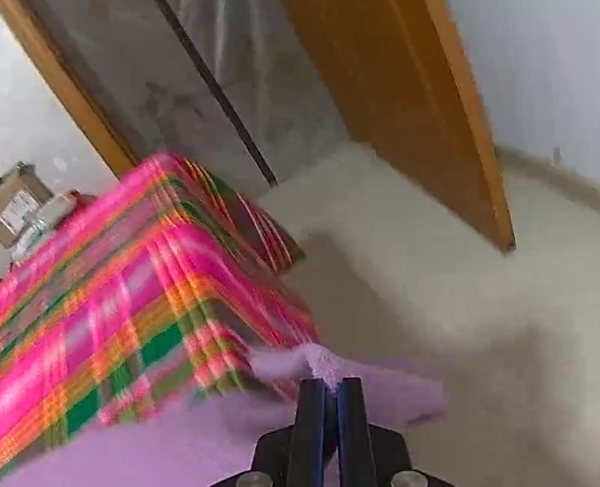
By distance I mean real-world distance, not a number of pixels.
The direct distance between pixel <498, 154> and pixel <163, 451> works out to 140.6 cm.
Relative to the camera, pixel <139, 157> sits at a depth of 166.5 cm.
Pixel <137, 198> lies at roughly 53.9 cm from the camera.
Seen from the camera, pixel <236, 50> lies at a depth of 166.1 cm.
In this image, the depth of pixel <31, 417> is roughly 30.8 cm.
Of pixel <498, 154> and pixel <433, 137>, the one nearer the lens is pixel <433, 137>.
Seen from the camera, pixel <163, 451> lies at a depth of 21.7 cm.
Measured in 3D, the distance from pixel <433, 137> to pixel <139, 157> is 110.0 cm.
